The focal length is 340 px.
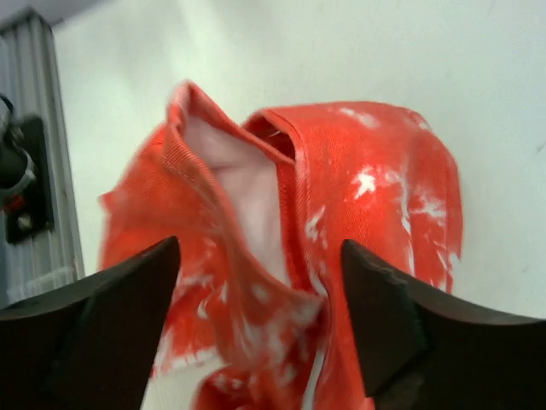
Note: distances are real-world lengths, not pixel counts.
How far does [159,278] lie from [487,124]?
38.0 cm

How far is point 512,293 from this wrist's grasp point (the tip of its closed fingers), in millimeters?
285

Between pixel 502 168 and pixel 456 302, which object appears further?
pixel 502 168

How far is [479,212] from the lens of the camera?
0.34 m

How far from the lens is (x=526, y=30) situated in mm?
379

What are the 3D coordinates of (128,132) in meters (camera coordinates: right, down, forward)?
(-0.210, -0.112, 0.482)

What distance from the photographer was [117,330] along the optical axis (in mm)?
92

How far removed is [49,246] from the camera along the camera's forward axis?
1.487ft

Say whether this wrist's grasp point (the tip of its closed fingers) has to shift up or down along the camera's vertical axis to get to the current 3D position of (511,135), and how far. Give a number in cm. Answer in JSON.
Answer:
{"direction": "up", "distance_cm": 9.6}

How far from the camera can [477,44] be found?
0.39m

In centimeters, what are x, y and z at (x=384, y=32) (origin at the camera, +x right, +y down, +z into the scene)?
(14.3, -22.9, 42.6)

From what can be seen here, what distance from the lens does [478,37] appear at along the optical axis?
15.41 inches

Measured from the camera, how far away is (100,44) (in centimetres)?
55.8

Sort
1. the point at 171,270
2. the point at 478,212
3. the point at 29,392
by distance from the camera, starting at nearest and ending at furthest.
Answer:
the point at 29,392 < the point at 171,270 < the point at 478,212

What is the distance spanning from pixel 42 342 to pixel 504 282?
0.36 m

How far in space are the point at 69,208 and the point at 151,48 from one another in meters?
0.28

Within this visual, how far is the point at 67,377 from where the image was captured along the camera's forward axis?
2.78 inches

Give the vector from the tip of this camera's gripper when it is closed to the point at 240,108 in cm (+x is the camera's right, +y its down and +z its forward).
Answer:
(-3.8, -15.1, 29.6)

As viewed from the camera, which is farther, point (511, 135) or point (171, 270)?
point (511, 135)

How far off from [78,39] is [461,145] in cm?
63.0

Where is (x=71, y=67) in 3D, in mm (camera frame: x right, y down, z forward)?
(-343, -242, 560)

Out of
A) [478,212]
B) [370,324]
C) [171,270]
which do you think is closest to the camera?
[370,324]

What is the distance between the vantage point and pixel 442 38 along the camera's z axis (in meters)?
0.40

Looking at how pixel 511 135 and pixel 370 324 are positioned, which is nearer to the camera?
pixel 370 324

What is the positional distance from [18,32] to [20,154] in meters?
0.30

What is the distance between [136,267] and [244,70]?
1.361 ft

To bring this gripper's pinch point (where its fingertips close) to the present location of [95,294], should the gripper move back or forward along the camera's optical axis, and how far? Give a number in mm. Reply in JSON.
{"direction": "back", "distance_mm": 64}
